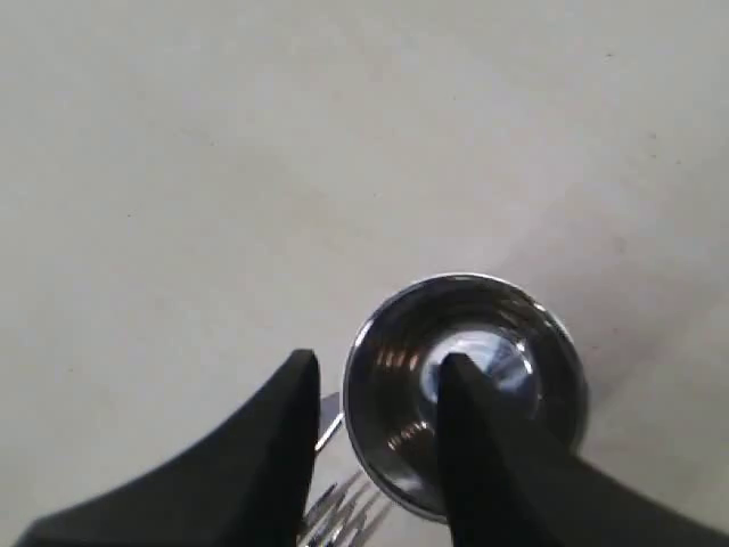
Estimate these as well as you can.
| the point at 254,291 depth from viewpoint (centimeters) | 25.9 |
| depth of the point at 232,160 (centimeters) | 27.4 |
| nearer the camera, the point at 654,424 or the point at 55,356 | point at 654,424 |
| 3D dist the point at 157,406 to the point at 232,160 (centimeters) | 12.1 |
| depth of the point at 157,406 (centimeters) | 26.3 |
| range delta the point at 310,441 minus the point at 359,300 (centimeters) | -14.0 |
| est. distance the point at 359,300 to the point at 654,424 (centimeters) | 12.2 |
